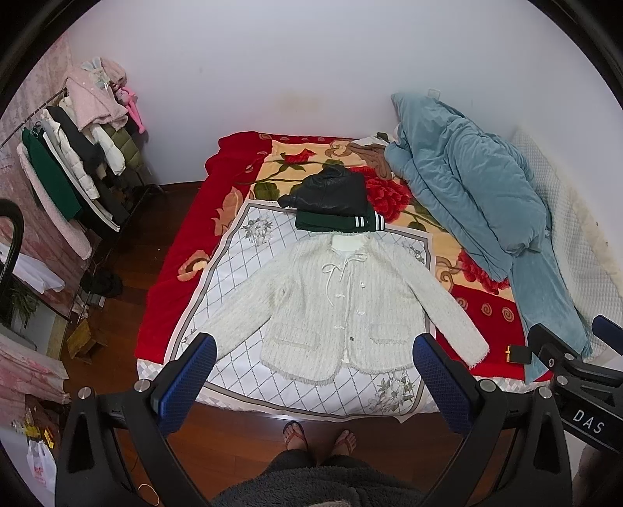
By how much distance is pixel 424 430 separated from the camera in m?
0.67

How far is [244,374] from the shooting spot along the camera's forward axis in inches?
12.59

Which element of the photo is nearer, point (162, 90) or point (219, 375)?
point (219, 375)

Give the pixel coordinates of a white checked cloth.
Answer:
(241,269)

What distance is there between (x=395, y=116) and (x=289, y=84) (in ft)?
1.24

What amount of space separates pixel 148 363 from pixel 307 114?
0.86 meters

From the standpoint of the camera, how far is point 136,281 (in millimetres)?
1059

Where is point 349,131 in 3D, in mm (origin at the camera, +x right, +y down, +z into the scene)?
(132, -491, 750)

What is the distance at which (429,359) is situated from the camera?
9.2 centimetres

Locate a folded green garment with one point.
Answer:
(334, 222)

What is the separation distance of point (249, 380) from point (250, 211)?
0.35m

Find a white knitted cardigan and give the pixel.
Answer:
(342, 304)

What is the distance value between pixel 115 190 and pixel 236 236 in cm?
131.5

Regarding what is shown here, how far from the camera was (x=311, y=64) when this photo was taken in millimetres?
549

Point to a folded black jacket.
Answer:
[330,191]

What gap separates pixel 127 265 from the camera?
1.11 meters

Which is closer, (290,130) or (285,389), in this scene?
(285,389)

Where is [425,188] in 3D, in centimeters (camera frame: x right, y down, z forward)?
(26.4, -18.3, 48.7)

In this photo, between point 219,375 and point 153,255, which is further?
point 153,255

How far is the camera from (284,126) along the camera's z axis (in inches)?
30.71

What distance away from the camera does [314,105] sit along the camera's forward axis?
0.69 meters
